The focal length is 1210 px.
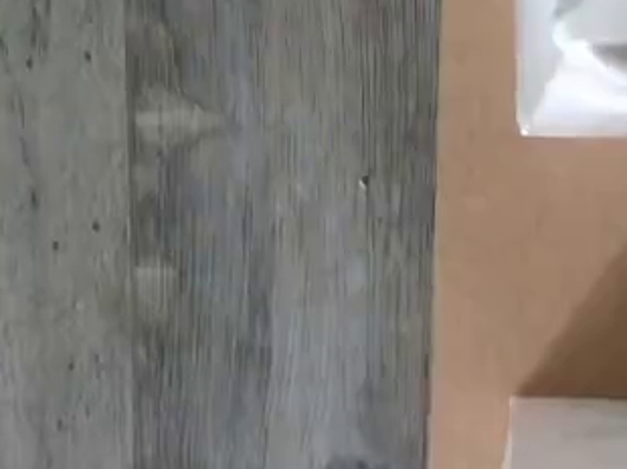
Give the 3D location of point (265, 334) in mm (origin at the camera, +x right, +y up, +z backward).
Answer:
(-14, -30, -363)

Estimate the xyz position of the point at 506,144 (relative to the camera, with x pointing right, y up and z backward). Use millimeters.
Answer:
(45, 21, -282)

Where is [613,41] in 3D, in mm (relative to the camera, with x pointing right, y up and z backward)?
(25, 16, -100)

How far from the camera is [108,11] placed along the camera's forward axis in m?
0.364

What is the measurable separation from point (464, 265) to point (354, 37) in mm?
98

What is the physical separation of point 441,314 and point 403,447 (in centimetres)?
8.6

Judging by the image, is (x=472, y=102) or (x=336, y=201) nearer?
(x=472, y=102)

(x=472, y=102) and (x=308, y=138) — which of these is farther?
(x=308, y=138)

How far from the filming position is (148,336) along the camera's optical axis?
36.7 cm

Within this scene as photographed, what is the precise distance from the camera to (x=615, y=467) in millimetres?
204

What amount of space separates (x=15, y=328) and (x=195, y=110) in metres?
0.083

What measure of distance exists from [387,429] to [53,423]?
99 millimetres

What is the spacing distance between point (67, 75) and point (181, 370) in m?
0.091

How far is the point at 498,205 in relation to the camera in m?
0.283

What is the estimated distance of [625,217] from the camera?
278 mm

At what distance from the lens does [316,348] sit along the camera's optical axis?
362 millimetres

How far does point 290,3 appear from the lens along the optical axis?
35.8 centimetres

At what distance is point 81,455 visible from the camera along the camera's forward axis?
0.371m

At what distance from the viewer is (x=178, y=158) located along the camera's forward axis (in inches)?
14.32

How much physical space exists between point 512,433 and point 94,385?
167 mm

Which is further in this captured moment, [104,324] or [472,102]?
[104,324]
